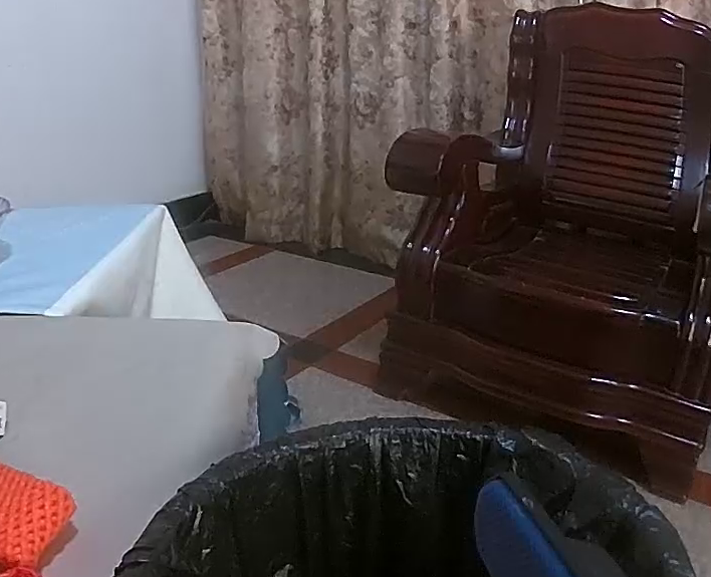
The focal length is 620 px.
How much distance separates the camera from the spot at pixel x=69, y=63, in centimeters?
~212.8 cm.
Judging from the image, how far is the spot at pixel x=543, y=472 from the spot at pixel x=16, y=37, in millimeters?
~2274 mm.
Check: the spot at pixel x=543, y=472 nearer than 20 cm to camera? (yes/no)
No.
